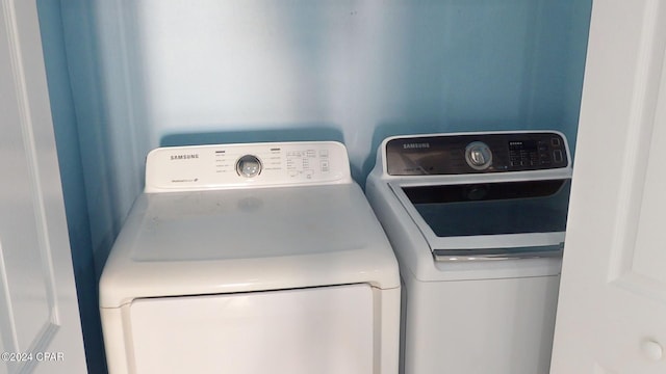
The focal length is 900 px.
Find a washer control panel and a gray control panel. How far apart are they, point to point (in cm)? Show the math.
Washer control panel: at (246, 166), depth ≈ 294.8 cm
Gray control panel: at (476, 153), depth ≈ 298.3 cm
Difference across the image ≈ 75.8 cm
Depth difference = 298.3 - 294.8 = 3.5 cm
Distance = √(difference across the image² + depth difference²) = √(75.8² + 3.5²) = 75.9 cm
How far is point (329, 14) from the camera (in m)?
3.044
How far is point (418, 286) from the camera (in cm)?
246.0
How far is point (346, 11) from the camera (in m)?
3.049
